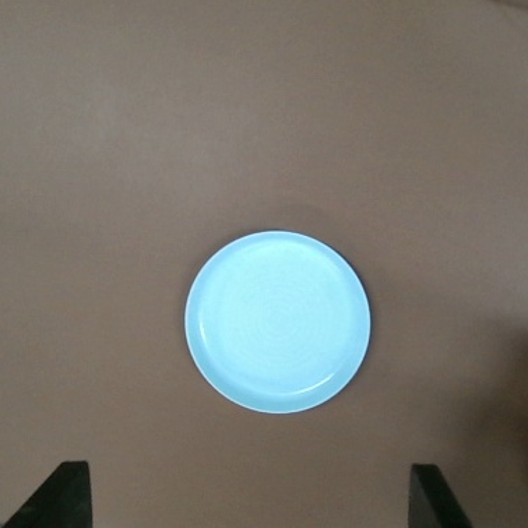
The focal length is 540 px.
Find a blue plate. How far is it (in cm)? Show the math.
Pixel: (277, 320)
Opposite edges: (185, 322), (370, 322)
Span in pixels = 370 - 185 = 185 px
Real span ≈ 18.8 cm
Depth = focal length * real span / span in pixels = 540 * 18.8 / 185 = 54.9 cm
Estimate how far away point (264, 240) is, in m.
0.54
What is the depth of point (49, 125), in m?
0.55
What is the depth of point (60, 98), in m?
0.55
